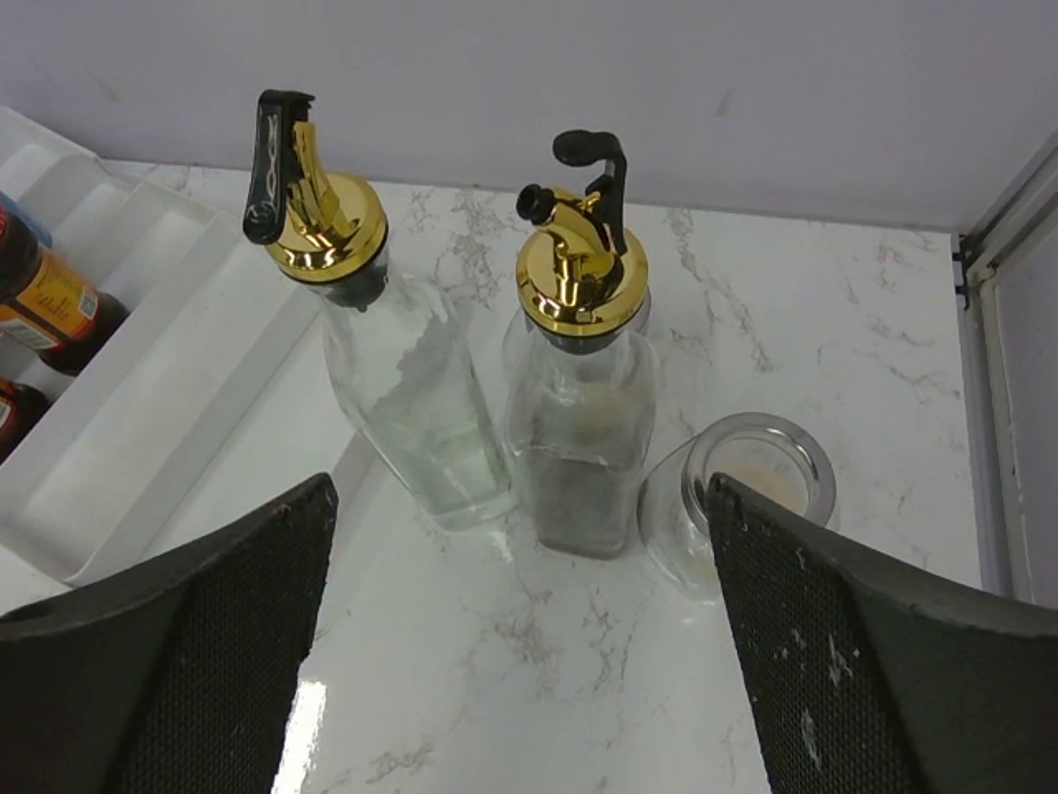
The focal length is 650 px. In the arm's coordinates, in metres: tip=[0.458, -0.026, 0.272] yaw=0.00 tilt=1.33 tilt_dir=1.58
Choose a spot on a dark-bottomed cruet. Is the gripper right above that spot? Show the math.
Dark-bottomed cruet: pixel (574, 447)
Spot straight below the gripper: (554, 629)
Gap right in the picture ≈ 0.014 m
Gap up in the picture ≈ 0.040 m
Picture right, in the arm's axes = (cos(yaw), sin(yaw)) = (cos(0.00), sin(0.00)) = (1.000, 0.000)
Picture up, in the arm's axes = (-sin(yaw), cos(yaw)) = (0.000, 1.000)
Move = gap right * picture right + gap up * picture up = 0.014 * (1.000, 0.000) + 0.040 * (0.000, 1.000) = (0.014, 0.040) m
Goal = tip + move = (0.458, -0.026) + (0.014, 0.040) = (0.472, 0.014) m
Length of the move = sqrt(0.014^2 + 0.040^2) = 0.042 m
Lined up (within 0.02 m)? 0.042 >= 0.02, so no
